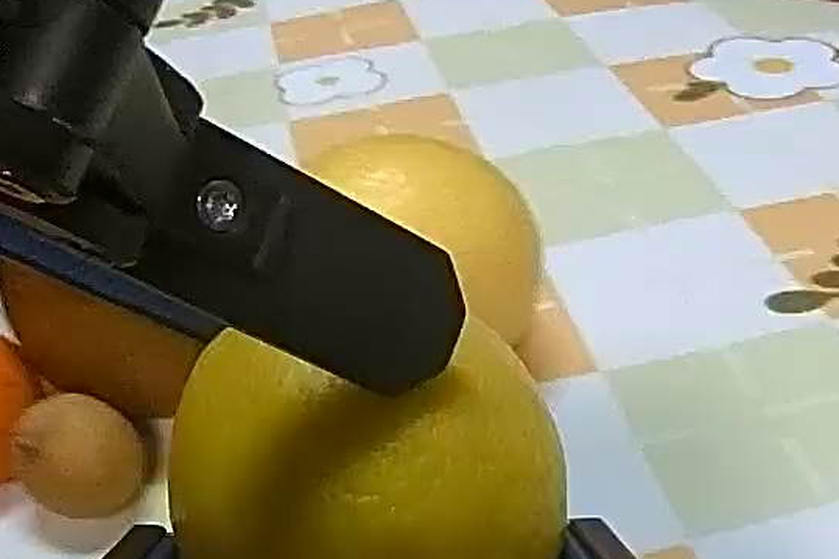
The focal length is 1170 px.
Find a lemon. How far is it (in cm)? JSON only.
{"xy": [372, 548], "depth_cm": 12.6}
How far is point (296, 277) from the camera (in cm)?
12.2
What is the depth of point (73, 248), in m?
0.11
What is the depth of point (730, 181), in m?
0.31
